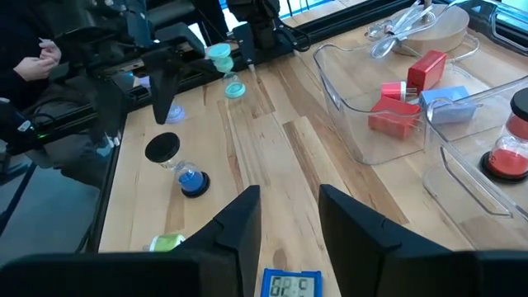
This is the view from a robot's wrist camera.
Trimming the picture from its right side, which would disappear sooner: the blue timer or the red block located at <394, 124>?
The red block.
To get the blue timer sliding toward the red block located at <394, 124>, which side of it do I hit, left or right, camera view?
Left.
